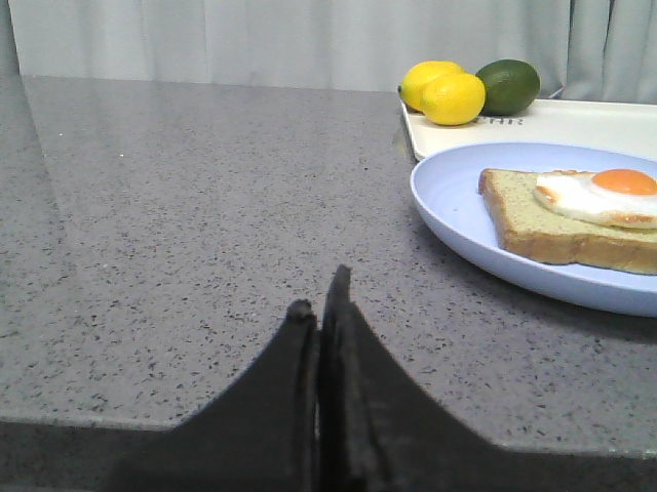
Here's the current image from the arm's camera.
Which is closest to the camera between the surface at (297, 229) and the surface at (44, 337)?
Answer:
the surface at (44, 337)
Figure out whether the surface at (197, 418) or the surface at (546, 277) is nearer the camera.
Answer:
the surface at (197, 418)
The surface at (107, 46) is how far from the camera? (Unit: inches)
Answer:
29.3 inches
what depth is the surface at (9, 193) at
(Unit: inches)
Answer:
14.9 inches
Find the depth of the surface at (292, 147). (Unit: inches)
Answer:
19.7 inches
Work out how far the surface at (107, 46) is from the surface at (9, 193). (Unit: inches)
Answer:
17.5 inches
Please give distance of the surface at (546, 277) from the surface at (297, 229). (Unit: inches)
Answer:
6.2 inches
